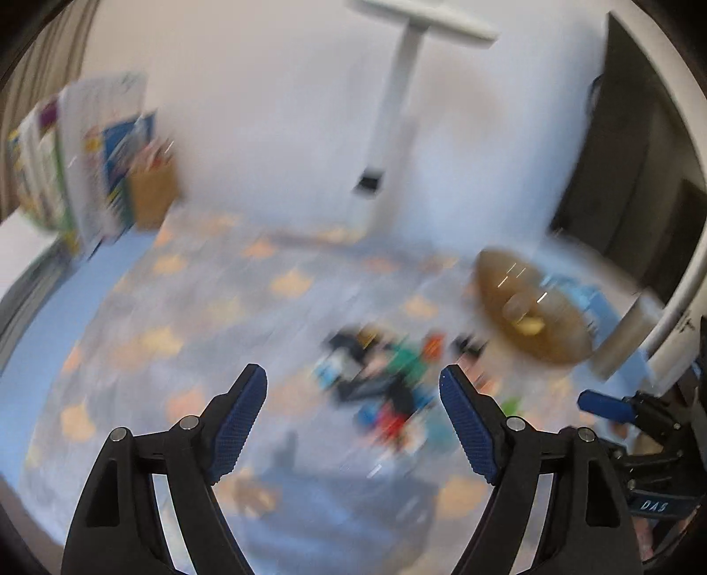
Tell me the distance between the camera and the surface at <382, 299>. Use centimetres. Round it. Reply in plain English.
The camera is 37 centimetres from the surface at <382, 299>.
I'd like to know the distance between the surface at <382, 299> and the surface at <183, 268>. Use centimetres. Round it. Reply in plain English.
Straight line: 29 centimetres.
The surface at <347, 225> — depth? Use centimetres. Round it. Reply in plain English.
About 42 centimetres from the camera.
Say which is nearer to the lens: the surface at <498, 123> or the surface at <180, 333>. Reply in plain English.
It looks like the surface at <180, 333> is nearer.
